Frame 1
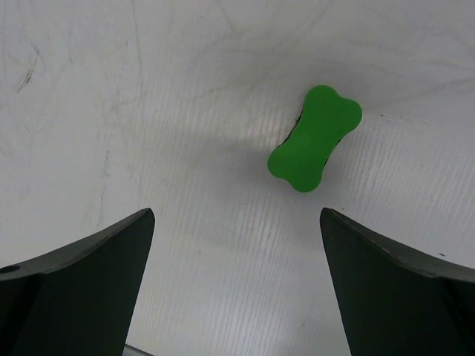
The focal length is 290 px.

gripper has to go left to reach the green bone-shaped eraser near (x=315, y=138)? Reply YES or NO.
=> NO
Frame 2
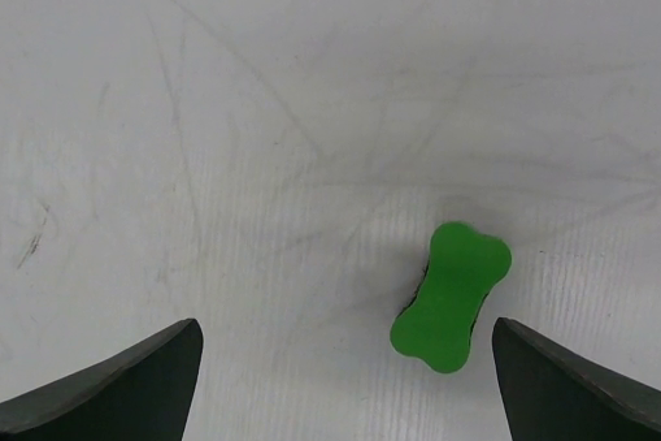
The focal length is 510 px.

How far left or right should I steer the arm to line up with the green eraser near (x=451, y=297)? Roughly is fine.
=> Right by 0.05 meters
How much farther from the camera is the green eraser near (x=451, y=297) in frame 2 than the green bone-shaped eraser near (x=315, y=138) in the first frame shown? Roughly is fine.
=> 0.05 meters
